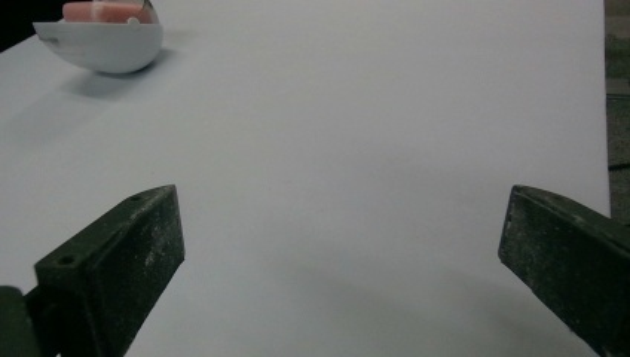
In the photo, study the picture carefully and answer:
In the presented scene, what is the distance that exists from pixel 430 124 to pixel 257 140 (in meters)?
0.100

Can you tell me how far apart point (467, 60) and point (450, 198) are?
4.22 inches

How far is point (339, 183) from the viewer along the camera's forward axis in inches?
6.27

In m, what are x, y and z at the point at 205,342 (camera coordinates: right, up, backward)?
(-0.042, -0.064, -0.124)

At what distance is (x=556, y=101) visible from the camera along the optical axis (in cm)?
15.9

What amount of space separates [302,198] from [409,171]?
0.173 ft

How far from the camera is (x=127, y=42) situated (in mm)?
297

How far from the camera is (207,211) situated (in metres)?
0.170

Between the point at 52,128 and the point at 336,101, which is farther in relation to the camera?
the point at 52,128

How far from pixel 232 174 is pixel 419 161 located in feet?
0.332

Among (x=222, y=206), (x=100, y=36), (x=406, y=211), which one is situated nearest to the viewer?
(x=406, y=211)

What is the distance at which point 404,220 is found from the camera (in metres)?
0.137

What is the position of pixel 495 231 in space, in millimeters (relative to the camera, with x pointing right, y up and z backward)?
(70, -21, -125)

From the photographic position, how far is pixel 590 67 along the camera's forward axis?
0.169 meters

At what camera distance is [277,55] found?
0.881ft

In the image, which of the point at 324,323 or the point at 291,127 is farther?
the point at 291,127

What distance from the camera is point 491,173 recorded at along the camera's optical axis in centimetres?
14.2

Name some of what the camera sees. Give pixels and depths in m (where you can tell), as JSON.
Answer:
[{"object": "dish", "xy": [100, 46], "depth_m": 0.288}, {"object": "soap", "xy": [100, 9]}]
